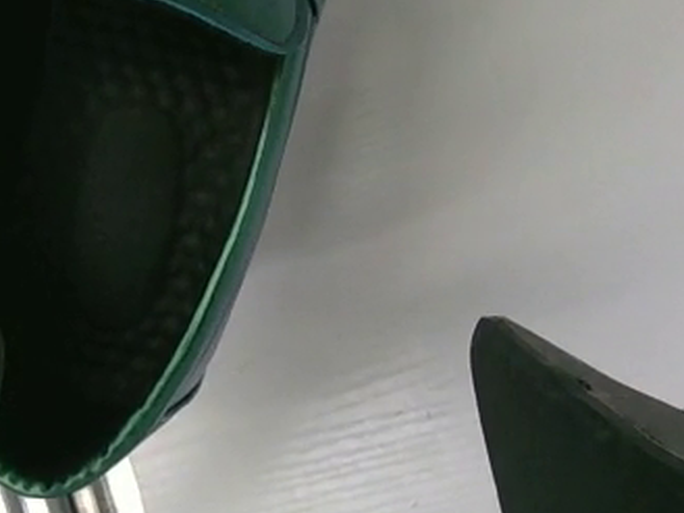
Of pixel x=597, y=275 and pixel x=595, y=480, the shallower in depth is pixel x=595, y=480.
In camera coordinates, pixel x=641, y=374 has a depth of 34.9 centimetres.
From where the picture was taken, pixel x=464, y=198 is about 34.4 centimetres away.
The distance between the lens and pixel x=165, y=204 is 22.0 centimetres.
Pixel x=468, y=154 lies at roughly 34.3 centimetres from the camera.
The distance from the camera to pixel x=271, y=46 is 18.1 centimetres.
